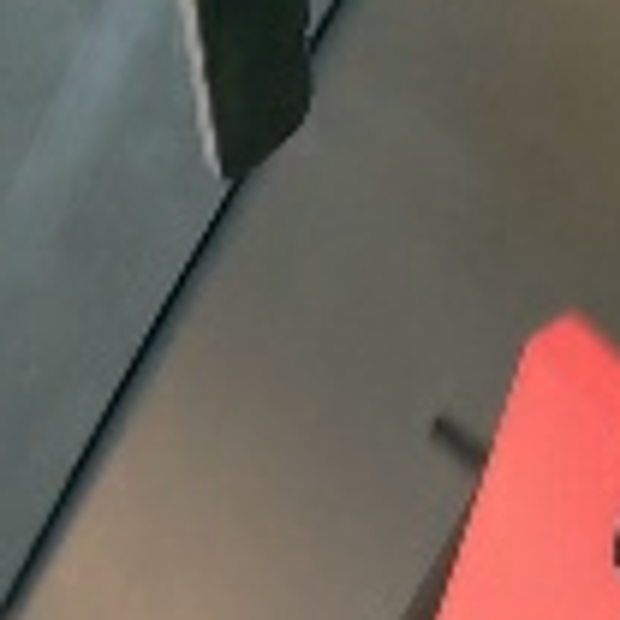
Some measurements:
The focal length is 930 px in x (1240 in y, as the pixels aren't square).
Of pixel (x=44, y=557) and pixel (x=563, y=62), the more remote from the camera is pixel (x=44, y=557).
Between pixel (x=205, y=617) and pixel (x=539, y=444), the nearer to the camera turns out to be pixel (x=539, y=444).
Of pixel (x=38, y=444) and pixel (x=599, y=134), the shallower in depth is pixel (x=599, y=134).
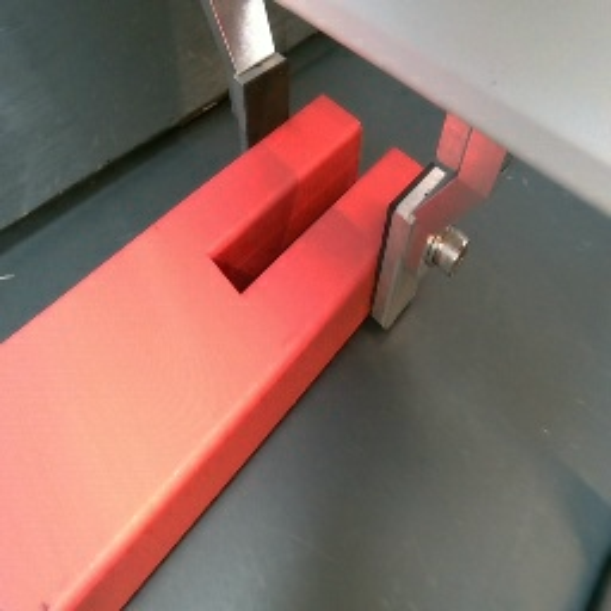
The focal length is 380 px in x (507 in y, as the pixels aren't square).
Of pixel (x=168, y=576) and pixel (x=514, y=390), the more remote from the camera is pixel (x=514, y=390).
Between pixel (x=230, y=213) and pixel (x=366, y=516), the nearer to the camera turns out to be pixel (x=366, y=516).
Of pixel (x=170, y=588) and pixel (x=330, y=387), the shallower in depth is pixel (x=170, y=588).
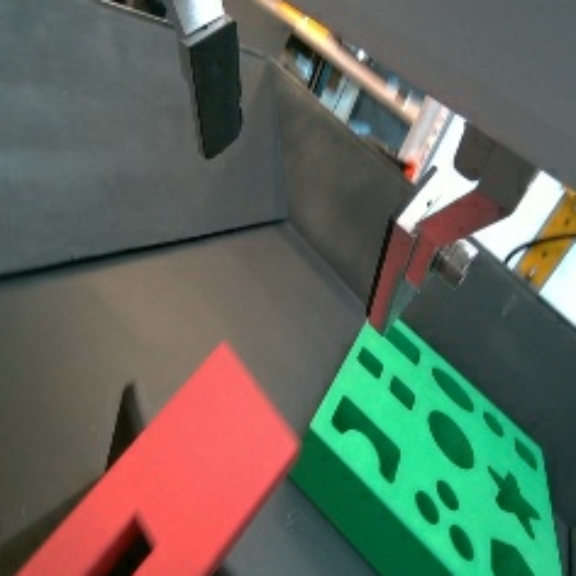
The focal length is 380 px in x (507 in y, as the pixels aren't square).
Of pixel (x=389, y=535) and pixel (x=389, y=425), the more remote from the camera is pixel (x=389, y=425).
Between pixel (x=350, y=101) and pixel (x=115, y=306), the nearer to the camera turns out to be pixel (x=115, y=306).
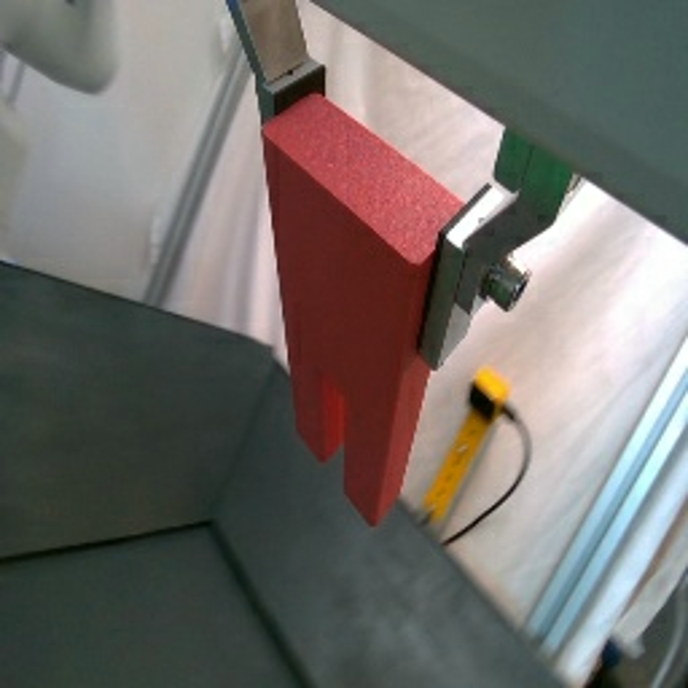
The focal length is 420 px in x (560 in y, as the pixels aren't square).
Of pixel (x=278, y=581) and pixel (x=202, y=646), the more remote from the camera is pixel (x=278, y=581).
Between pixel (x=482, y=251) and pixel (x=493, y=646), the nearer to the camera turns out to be pixel (x=482, y=251).
